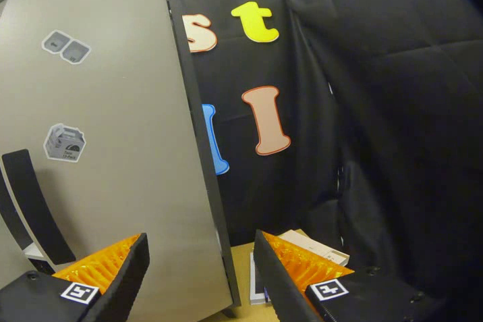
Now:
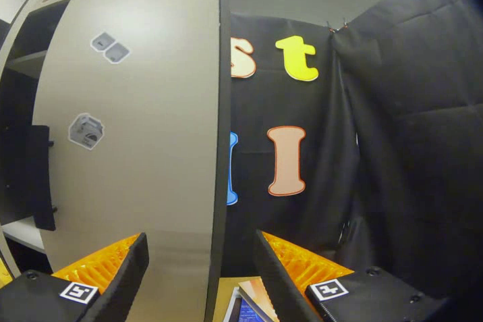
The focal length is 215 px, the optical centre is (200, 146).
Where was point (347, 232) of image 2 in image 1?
[343, 179]
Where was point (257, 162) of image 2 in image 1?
[238, 127]
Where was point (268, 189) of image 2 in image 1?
[256, 150]
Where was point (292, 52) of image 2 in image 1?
[249, 18]
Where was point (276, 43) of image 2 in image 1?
[232, 12]
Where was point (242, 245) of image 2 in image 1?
[245, 209]
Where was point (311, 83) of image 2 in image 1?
[274, 43]
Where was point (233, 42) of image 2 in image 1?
[188, 19]
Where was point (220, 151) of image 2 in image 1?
[196, 127]
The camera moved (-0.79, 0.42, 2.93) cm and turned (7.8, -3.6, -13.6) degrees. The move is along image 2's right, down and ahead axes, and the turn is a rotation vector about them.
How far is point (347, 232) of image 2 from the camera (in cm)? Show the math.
In image 1: (343, 179)
Lens distortion: too large to triangulate
Depth ≈ 71.7 cm
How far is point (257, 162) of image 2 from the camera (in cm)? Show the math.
In image 1: (238, 127)
Lens distortion: small
With the camera's turn undone = (238, 127) rotated by (-7.8, 3.6, 13.6) degrees = (252, 167)
Parallax in x = 252 - 257 = -5 px, too small to triangulate
Depth ≈ 78.9 cm
